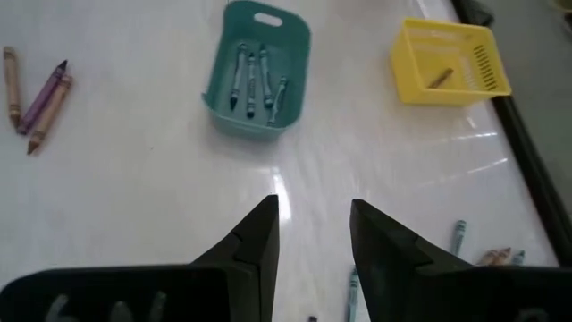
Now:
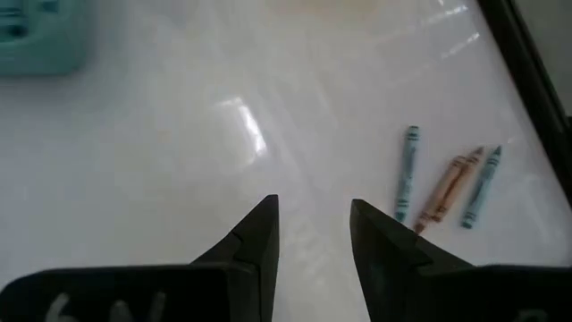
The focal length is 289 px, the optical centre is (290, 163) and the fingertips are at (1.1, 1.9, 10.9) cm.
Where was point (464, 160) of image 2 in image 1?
[496, 253]
